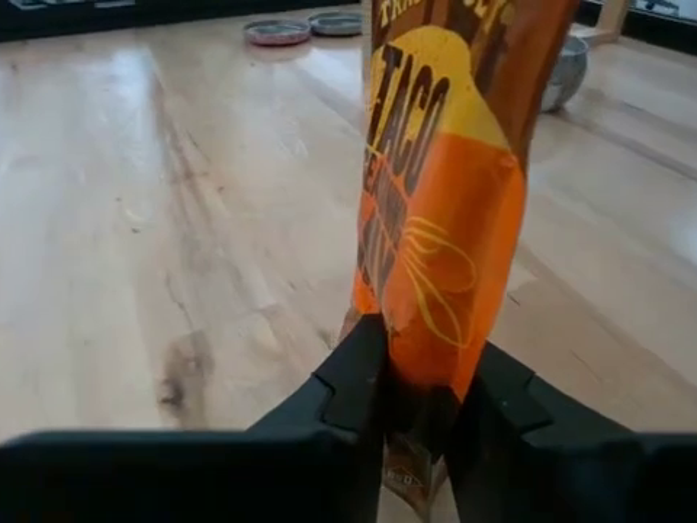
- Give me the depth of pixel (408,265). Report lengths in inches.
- Looks like 2.9 in.
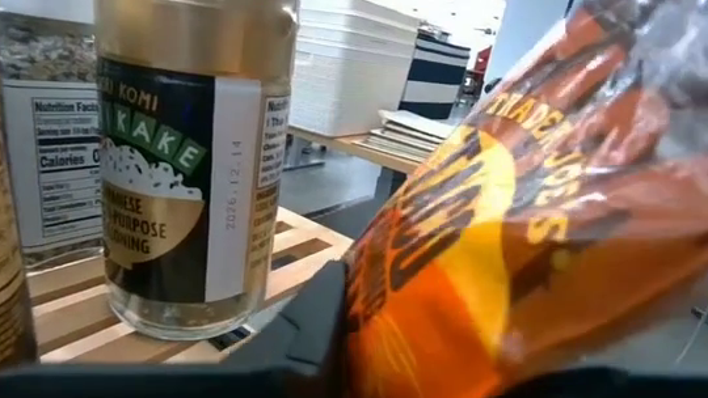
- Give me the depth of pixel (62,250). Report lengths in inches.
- Looks like 6.5 in.
